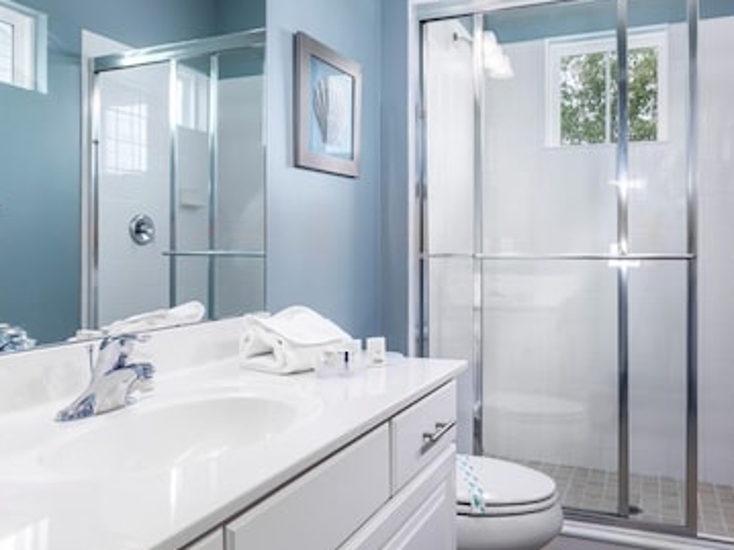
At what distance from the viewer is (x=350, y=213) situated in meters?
2.17

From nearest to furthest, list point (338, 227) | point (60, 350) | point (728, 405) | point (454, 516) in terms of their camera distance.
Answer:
1. point (60, 350)
2. point (454, 516)
3. point (338, 227)
4. point (728, 405)

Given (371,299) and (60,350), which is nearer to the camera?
(60,350)

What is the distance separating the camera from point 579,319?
260 centimetres

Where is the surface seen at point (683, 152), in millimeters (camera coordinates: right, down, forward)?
(1238, -479, 2368)

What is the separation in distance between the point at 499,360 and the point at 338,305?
38.2 inches

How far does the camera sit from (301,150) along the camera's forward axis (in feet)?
6.02

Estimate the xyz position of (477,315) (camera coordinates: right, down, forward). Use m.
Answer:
(0.48, 0.17, 2.66)

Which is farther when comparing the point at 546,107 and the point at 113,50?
the point at 546,107

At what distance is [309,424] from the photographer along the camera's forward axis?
1027 millimetres

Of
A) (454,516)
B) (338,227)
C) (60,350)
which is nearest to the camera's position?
(60,350)

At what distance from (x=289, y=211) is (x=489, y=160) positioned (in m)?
1.19

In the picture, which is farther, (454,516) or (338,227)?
(338,227)

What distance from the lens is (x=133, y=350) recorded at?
1.20 m

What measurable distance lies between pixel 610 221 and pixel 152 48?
5.98ft

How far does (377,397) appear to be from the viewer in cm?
121

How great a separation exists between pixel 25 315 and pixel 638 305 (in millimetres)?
2165

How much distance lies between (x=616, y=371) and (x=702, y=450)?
1.78 ft

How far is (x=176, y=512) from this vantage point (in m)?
0.68

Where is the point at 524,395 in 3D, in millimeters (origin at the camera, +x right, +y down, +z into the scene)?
(693, 526, 2718)

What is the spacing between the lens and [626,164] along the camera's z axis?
2329mm

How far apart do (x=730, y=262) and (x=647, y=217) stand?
526mm

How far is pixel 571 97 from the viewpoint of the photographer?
8.32 feet
